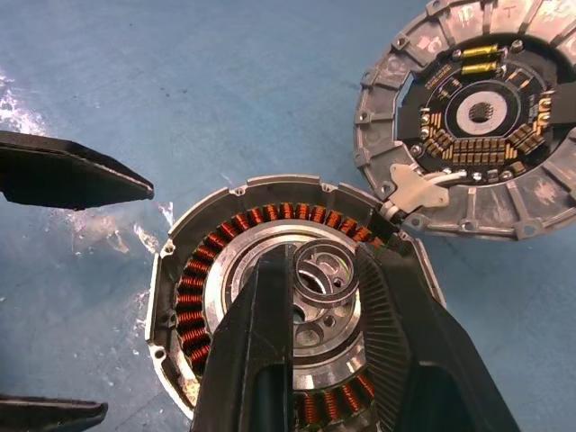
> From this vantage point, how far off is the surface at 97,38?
9.7 in
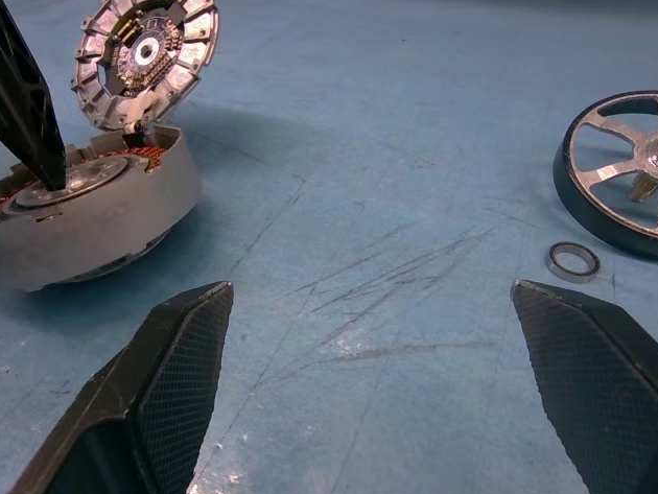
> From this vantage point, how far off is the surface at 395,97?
11.0 in
